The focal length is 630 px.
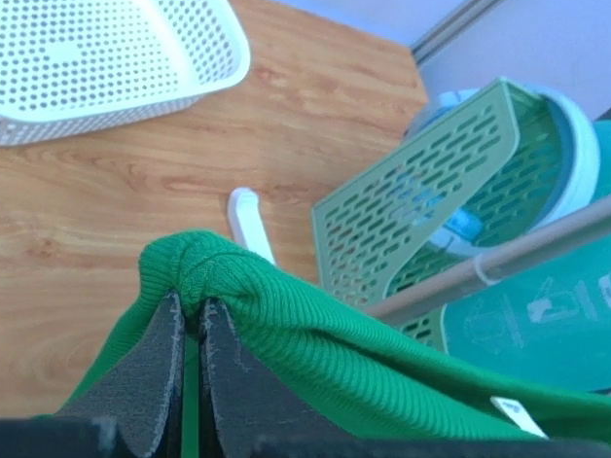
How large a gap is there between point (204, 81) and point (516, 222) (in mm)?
366

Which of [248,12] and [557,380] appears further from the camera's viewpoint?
[248,12]

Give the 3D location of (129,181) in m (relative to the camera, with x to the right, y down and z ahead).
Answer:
(-0.181, -0.049, 0.630)

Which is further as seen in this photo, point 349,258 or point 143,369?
point 349,258

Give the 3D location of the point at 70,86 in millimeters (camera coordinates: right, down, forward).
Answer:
(-244, -149, 625)

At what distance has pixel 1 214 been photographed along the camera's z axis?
52.2 centimetres

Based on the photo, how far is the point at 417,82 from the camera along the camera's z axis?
1.109m

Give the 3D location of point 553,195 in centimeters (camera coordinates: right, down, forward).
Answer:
(21.9, -3.0, 61.7)

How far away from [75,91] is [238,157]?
0.208m

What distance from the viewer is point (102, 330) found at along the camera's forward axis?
1.774ft

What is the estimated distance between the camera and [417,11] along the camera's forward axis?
108.3 centimetres

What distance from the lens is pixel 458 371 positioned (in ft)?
0.608

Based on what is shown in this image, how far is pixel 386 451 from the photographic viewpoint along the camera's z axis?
0.114ft

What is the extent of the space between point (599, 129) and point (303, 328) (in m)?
0.607

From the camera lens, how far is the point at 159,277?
0.145 m

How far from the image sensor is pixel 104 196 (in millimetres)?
602

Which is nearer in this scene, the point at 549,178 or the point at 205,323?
the point at 205,323

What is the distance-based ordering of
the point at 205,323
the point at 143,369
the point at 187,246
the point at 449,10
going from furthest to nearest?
the point at 449,10 → the point at 187,246 → the point at 205,323 → the point at 143,369

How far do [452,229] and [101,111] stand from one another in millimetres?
357

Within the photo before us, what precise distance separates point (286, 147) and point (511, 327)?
33.4 cm

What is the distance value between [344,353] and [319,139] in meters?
0.719

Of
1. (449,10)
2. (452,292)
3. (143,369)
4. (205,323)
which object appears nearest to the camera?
(143,369)

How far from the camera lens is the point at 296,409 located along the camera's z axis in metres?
0.085
